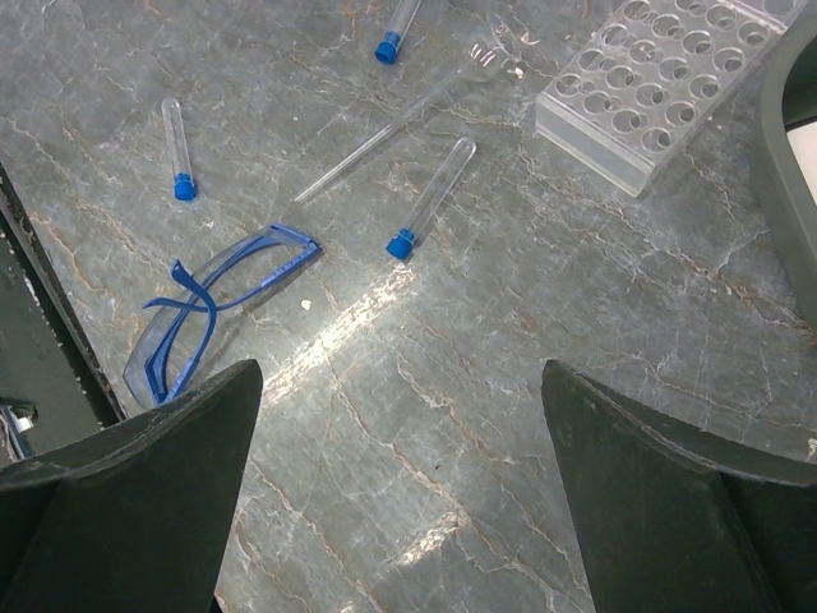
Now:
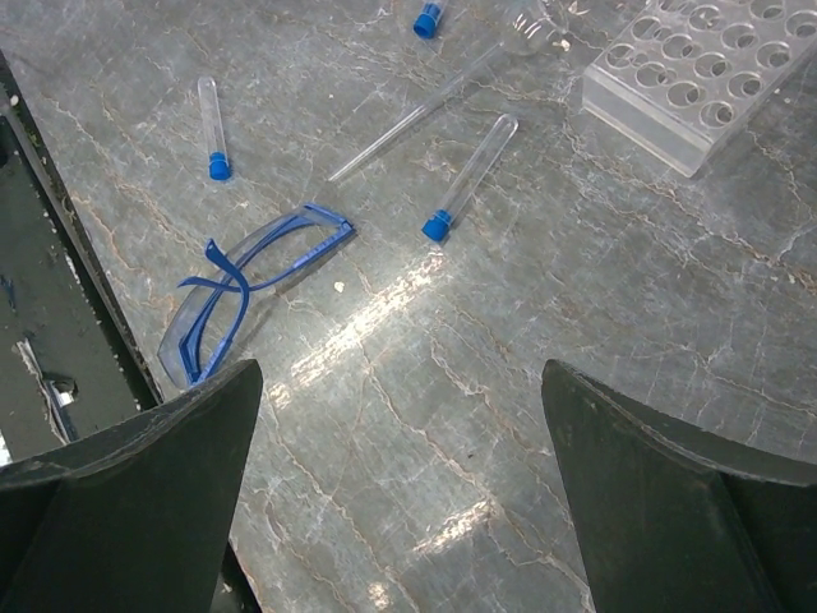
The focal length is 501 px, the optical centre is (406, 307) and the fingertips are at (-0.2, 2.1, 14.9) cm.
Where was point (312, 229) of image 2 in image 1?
[279, 249]
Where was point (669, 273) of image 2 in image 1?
[619, 287]
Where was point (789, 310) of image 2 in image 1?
[728, 320]
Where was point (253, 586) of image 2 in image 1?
[223, 607]
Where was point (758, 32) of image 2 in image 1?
[691, 65]
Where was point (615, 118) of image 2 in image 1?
[567, 141]
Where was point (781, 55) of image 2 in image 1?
[712, 86]
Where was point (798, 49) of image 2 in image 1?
[726, 81]
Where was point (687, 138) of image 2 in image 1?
[631, 162]
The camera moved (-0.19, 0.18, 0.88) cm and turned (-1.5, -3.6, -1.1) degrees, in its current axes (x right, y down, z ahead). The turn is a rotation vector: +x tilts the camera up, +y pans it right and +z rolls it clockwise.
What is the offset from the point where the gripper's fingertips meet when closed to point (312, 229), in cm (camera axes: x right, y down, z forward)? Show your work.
Match in image 1: (279, 249)
Lens distortion: small
Corrected for the turn = (279, 249) rotated by (1.5, 3.6, 1.1) degrees = (313, 234)
Shift in y = 234 − 229 = 5 px, too small to triangulate
Depth by eye ≈ 33.2 cm
Right of the camera = (x − centre x) × depth / focal length = (312 − 406) × 33.2 / 501 = -6.2 cm
Down from the camera = (y − centre y) × depth / focal length = (229 − 307) × 33.2 / 501 = -5.2 cm
From the fingertips = (right, down, depth) − fingertips = (-6.2, -5.2, 33.2) − (-0.2, 2.1, 14.9) = (-6.0, -7.3, 18.3) cm
Between the fingers? no
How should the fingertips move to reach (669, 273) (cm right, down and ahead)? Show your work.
Match in image 1: (619, 287)
Lens distortion: small, but the point shifts too little to triangulate reliably
Depth by eye ≈ 26.4 cm
Right of the camera = (x − centre x) × depth / focal length = (669 − 406) × 26.4 / 501 = 13.9 cm
Down from the camera = (y − centre y) × depth / focal length = (273 − 307) × 26.4 / 501 = -1.8 cm
From the fingertips = (right, down, depth) − fingertips = (13.9, -1.8, 26.4) − (-0.2, 2.1, 14.9) = (14.1, -3.9, 11.5) cm
Between the fingers? no
